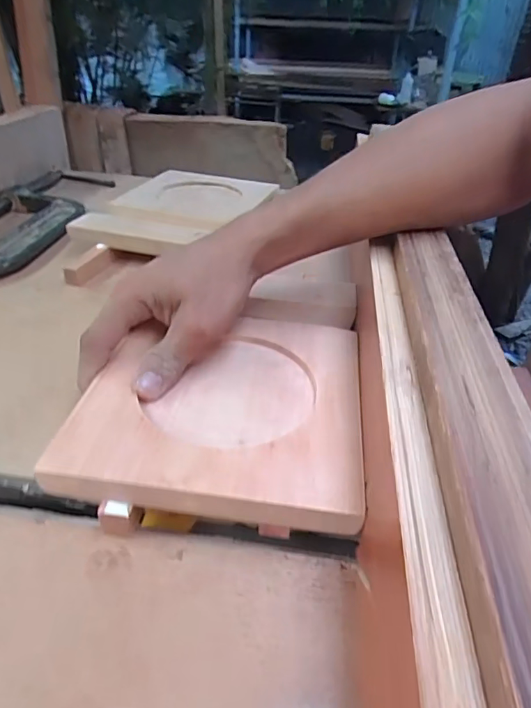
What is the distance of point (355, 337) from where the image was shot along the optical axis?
1.202 ft

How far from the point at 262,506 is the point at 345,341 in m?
0.16

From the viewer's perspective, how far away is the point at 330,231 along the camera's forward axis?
0.33m

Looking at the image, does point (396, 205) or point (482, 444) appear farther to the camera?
point (396, 205)

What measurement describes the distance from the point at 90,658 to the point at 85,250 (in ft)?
1.37

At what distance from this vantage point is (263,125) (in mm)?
1394

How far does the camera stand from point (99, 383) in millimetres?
304

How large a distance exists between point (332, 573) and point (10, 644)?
0.15m

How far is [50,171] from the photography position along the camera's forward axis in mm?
774

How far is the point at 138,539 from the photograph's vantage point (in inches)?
10.17

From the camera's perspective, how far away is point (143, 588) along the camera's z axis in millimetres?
238

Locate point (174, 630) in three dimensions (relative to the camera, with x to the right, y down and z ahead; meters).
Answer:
(-0.042, 0.127, 0.222)

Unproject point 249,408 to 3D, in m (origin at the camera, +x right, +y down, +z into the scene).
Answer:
(-0.010, 0.034, 0.302)

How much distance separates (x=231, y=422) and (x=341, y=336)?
0.12m

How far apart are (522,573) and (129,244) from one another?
46.9 centimetres

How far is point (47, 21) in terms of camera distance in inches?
53.25

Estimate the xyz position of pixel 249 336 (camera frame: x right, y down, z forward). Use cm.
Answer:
(-1.2, -1.3, 36.0)

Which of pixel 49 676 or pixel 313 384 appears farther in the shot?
pixel 313 384

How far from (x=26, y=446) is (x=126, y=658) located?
153mm

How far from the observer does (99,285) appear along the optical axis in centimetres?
49.1

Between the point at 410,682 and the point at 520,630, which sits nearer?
the point at 520,630

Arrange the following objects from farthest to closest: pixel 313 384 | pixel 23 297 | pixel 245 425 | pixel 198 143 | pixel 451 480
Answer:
pixel 198 143 > pixel 23 297 > pixel 313 384 > pixel 245 425 > pixel 451 480

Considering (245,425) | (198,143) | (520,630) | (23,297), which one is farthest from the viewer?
(198,143)
